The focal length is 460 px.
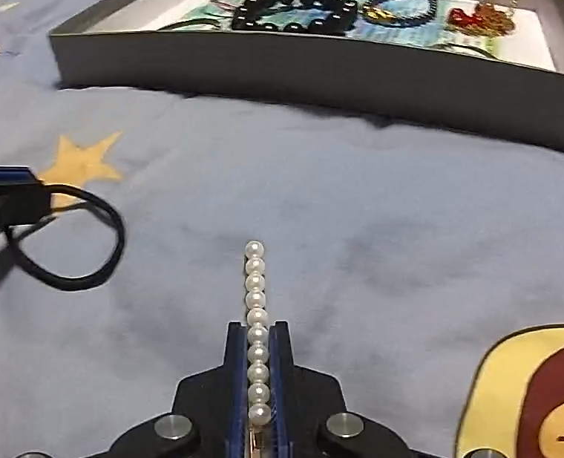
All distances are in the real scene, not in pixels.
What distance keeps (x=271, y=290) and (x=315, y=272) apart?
15 mm

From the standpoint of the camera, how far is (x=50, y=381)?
0.131m

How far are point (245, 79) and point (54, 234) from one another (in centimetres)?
11.0

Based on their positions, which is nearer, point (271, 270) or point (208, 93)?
point (271, 270)

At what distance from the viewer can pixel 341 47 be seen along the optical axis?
0.574 ft

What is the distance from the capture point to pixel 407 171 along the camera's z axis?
0.528 feet

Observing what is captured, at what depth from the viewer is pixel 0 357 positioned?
0.449 feet

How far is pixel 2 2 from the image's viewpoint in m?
0.429

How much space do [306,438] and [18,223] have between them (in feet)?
0.461

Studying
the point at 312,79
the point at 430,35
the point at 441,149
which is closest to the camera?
the point at 441,149

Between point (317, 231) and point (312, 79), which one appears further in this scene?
point (312, 79)

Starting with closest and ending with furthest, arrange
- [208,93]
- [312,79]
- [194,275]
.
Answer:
[194,275], [312,79], [208,93]

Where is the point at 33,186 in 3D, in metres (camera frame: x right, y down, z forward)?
(-0.097, -0.017, 0.160)

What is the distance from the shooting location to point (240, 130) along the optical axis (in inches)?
7.46

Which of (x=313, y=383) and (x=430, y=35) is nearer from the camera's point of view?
(x=313, y=383)

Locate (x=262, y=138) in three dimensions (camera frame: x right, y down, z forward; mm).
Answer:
(-8, -37, 184)

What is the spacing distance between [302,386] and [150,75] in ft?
0.618

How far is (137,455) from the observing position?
0.070 meters

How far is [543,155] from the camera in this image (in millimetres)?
159

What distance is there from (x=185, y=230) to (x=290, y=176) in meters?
0.042

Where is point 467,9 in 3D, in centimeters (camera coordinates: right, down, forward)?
(13.4, -15.5, 28.0)

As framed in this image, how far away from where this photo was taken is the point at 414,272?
133mm

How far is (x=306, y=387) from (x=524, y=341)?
6.9 centimetres
